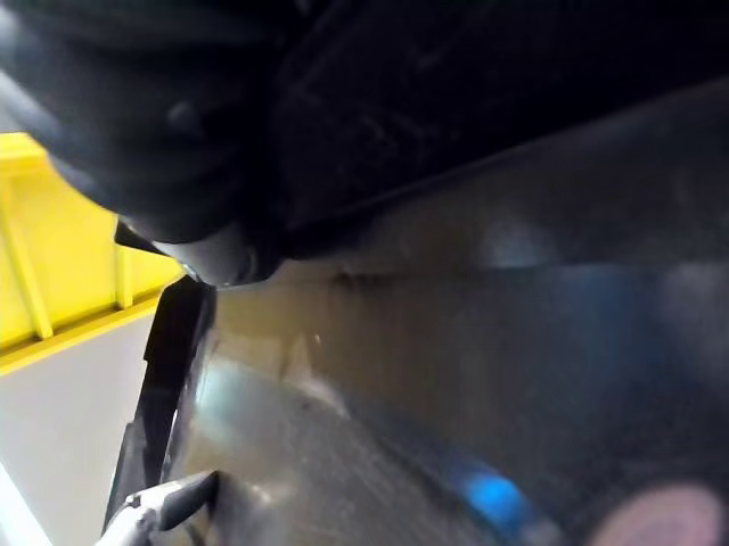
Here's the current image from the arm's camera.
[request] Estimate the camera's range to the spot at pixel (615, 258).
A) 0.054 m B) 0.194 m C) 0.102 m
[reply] A
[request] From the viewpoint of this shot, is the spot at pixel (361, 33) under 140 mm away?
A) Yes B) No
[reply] A
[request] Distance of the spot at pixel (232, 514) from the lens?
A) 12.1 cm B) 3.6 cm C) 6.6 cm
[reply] A
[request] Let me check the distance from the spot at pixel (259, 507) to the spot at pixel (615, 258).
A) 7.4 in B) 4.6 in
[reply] B
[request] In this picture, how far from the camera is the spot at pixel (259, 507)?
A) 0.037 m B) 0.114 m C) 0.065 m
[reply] B
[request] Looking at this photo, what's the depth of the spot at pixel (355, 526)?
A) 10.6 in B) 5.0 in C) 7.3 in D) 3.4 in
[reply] D
